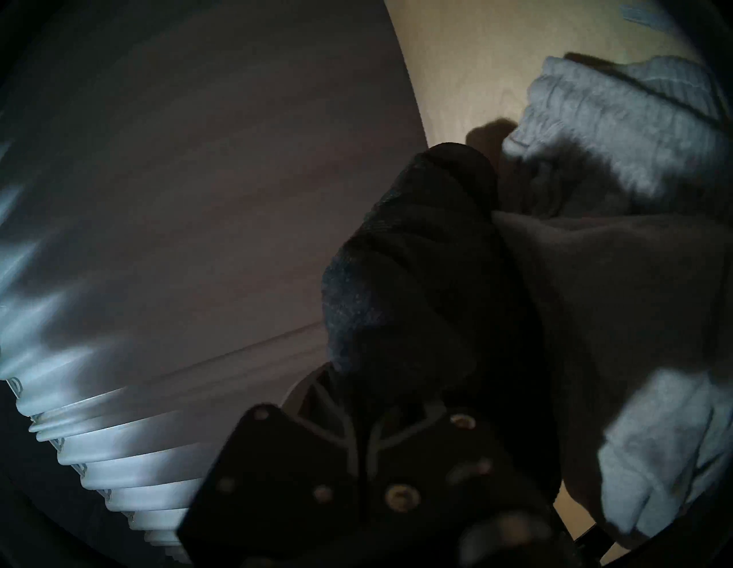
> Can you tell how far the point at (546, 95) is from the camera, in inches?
About 4.5 in.
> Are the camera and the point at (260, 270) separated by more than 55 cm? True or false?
True.
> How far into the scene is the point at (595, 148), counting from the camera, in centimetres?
About 10.1 cm.
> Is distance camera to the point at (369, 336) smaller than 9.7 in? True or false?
True.
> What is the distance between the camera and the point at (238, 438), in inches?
About 2.6 in.
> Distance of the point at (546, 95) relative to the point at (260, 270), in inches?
About 34.2 in.
